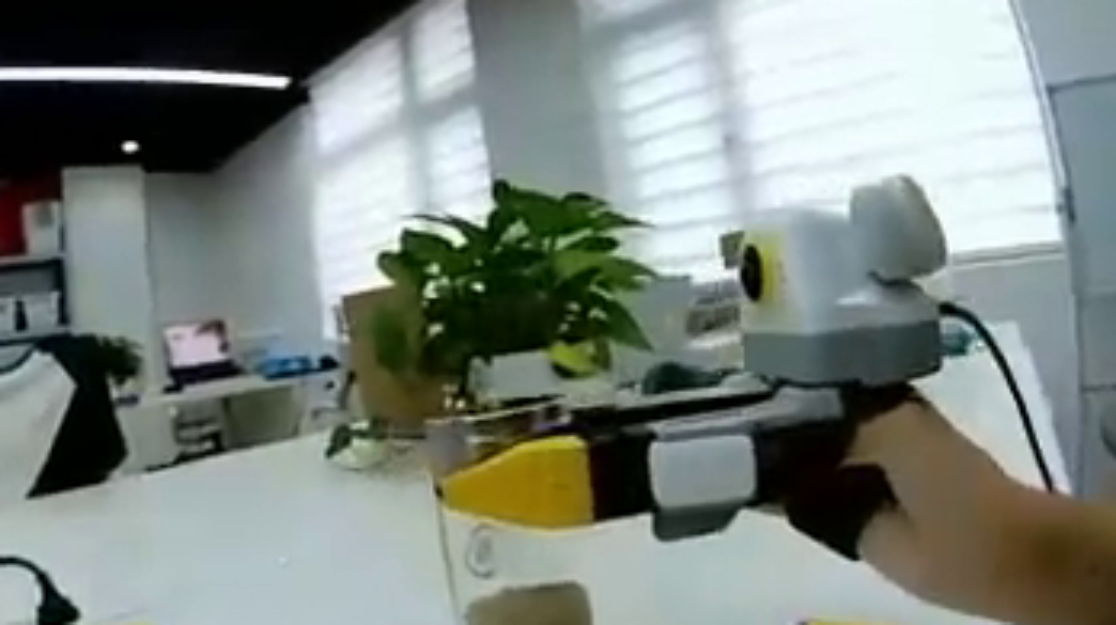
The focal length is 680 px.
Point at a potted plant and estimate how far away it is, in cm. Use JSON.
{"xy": [514, 296], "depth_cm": 86.7}
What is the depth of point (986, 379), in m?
0.792
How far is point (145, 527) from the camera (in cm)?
68.7
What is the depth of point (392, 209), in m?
3.751
